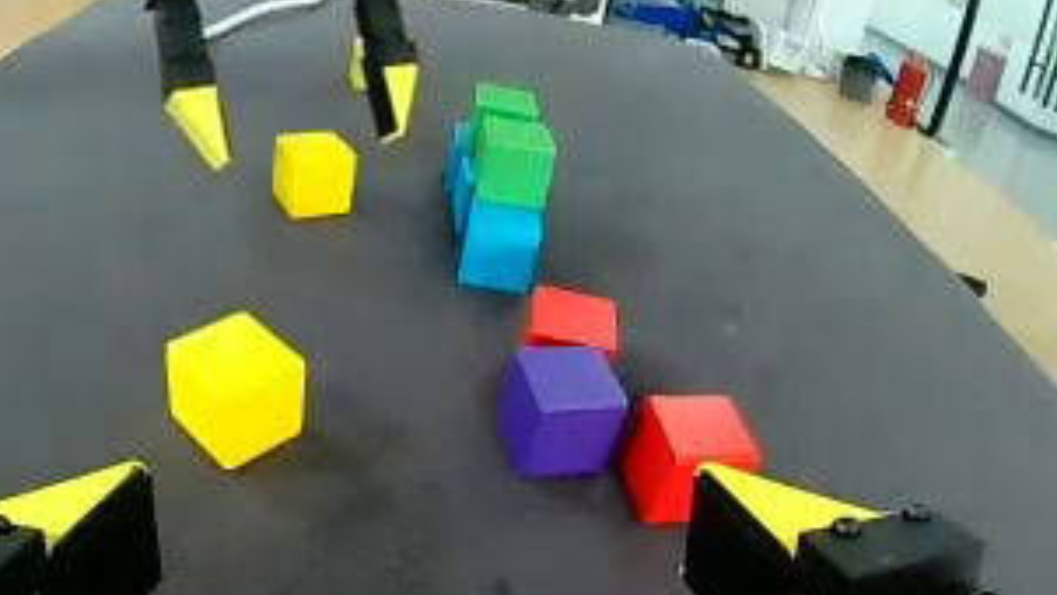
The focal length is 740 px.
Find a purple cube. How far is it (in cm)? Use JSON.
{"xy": [561, 407], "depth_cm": 21.0}
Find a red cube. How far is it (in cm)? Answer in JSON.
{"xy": [680, 435], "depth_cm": 20.6}
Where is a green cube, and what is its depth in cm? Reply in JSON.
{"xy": [516, 155], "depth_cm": 30.7}
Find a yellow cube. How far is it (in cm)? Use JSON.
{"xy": [236, 379], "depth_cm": 19.7}
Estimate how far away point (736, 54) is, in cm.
449.9
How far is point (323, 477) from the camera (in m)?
0.21
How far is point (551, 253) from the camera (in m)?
0.35
